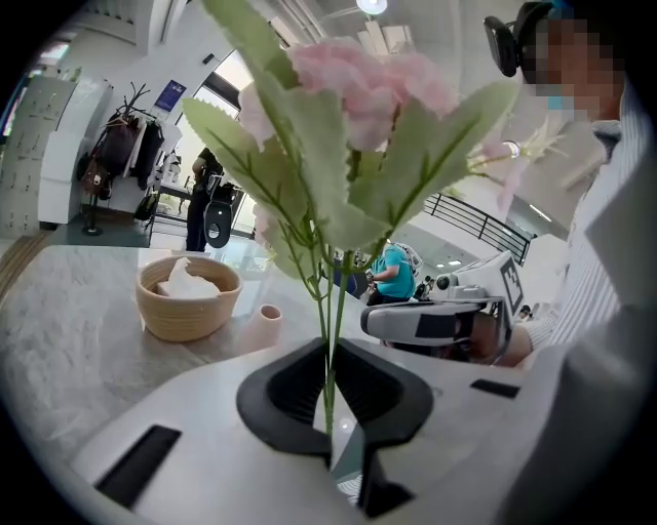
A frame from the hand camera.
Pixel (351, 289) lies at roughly 5.0 feet from the camera.
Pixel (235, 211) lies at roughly 10.8 feet from the camera.
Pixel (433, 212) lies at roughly 13.3 feet from the camera.
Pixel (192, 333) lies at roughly 0.7 feet from the camera.
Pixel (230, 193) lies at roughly 4.6 feet from the camera.
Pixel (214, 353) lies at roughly 0.7 feet from the camera.
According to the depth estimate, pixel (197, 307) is 0.6 feet from the camera.
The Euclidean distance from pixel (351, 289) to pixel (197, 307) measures 4.6 feet.
